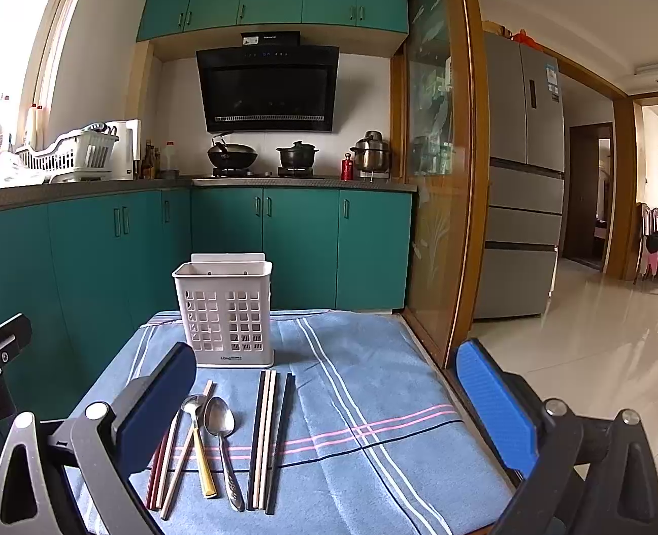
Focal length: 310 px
Input: Which is the closer of the two, the surface at (307, 390) or the surface at (363, 127)?
a: the surface at (307, 390)
b: the surface at (363, 127)
Output: a
Input: Depth of the surface at (258, 175) from the viewer?
a: 3.74m
b: 1.98m
c: 7.07m
Output: b
Input: Measure the straight-line distance from the surface at (307, 390) to the surface at (363, 127).
a: 0.68m
b: 3.60m
c: 2.07m
d: 1.19m
Output: c
Input: Camera-to-surface at (179, 112) range?
a: 1.91m
b: 4.07m
Output: a
